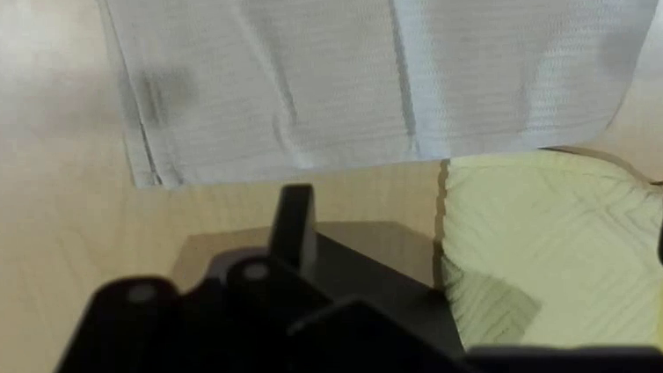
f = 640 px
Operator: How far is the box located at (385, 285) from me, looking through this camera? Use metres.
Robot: The box located at (385, 285) sits about 0.427 metres away.
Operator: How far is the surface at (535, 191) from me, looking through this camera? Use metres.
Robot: The surface at (535, 191) sits about 0.433 metres away.
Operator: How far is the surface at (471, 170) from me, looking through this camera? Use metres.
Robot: The surface at (471, 170) sits about 0.428 metres away.
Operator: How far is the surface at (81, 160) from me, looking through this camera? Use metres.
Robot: The surface at (81, 160) sits about 0.442 metres away.
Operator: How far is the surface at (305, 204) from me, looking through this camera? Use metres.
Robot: The surface at (305, 204) sits about 0.145 metres away.
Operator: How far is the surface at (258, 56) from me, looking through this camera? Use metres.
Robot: The surface at (258, 56) sits about 0.412 metres away.
